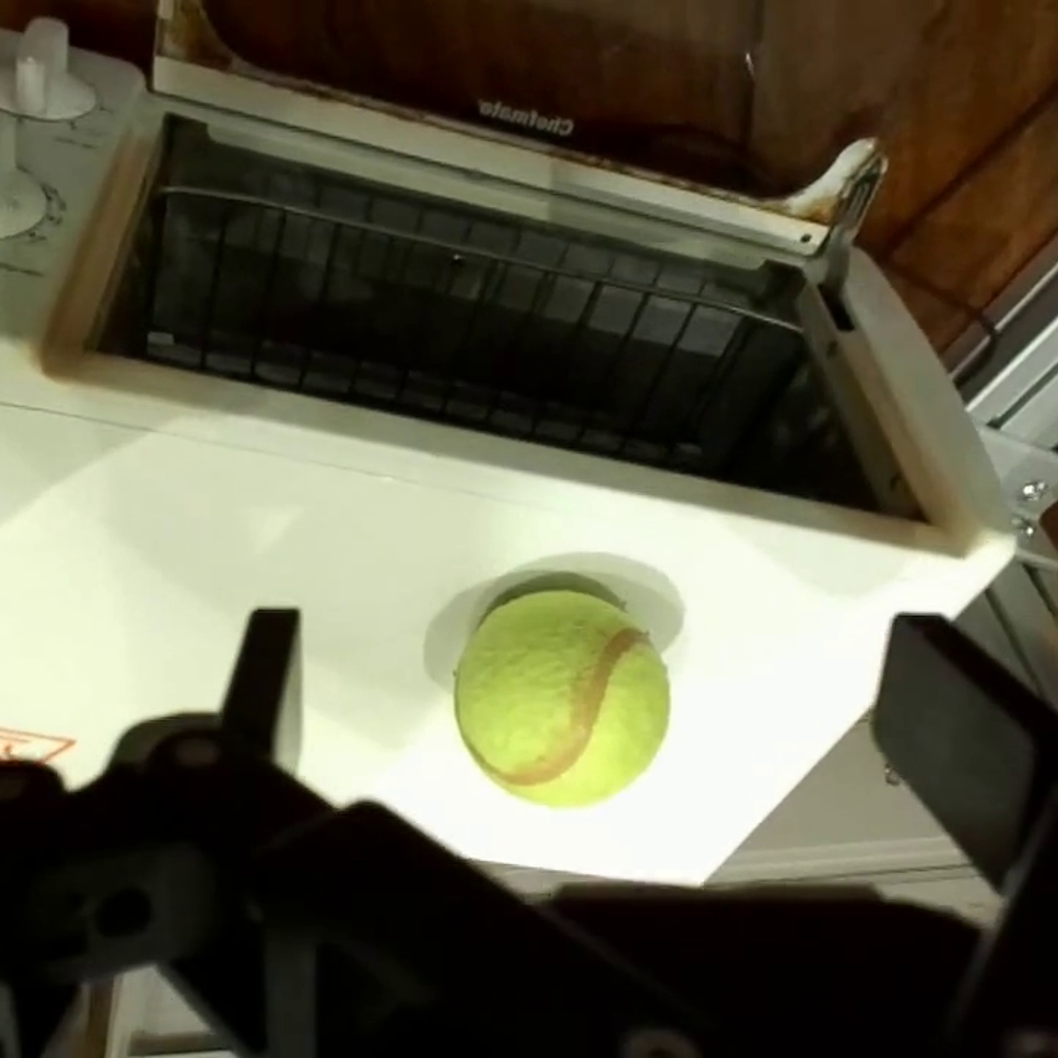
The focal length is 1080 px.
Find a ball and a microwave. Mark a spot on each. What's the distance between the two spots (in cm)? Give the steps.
Ball: pixel (562, 703), depth ≈ 29.6 cm
Microwave: pixel (66, 545), depth ≈ 31.9 cm
Gap in the image plane ≈ 14.9 cm
Depth gap = 31.9 − 29.6 = 2.3 cm
Straight-line distance = √(gap in the image plane² + depth gap²) = √(14.9² + 2.3²) = 15.1 cm
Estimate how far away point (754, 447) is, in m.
0.447
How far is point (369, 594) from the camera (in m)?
0.335
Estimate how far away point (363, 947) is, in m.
0.084
